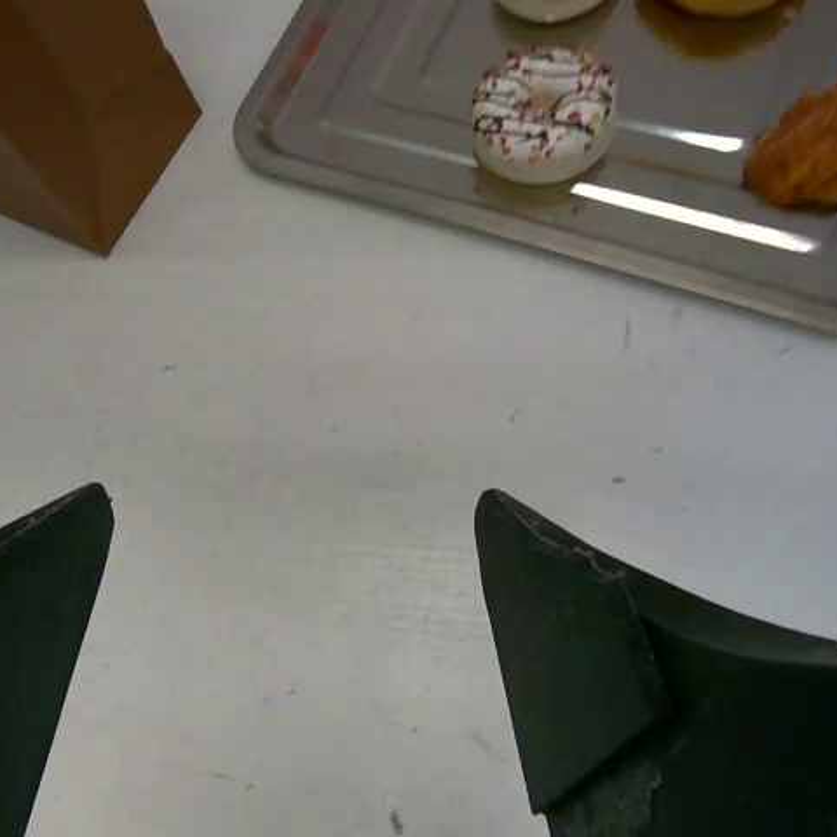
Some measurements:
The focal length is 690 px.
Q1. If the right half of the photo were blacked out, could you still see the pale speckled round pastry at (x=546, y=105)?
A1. no

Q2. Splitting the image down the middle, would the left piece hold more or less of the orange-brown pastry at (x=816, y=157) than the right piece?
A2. less

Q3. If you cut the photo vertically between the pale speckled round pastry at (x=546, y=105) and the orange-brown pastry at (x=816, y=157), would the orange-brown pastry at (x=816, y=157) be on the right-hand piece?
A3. yes

